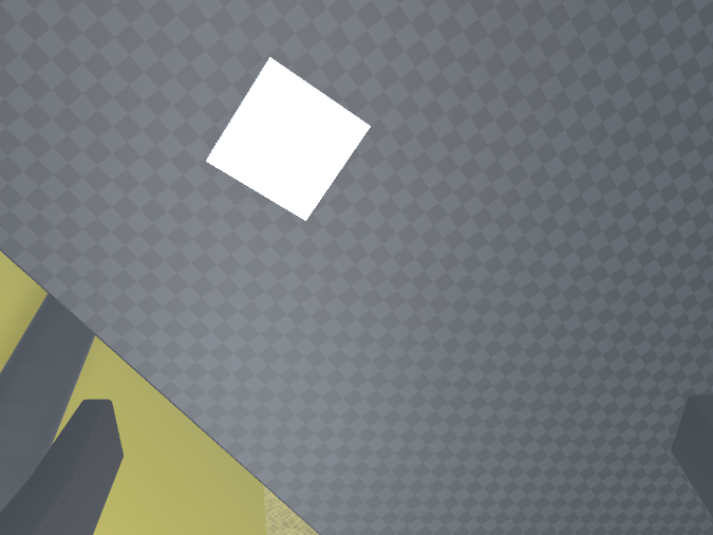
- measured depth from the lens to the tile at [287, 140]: 0.334 metres.
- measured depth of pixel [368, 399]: 0.413 metres.
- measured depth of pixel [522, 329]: 0.411 metres.
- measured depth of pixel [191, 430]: 1.160 metres.
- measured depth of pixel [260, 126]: 0.329 metres.
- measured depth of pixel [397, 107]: 0.342 metres.
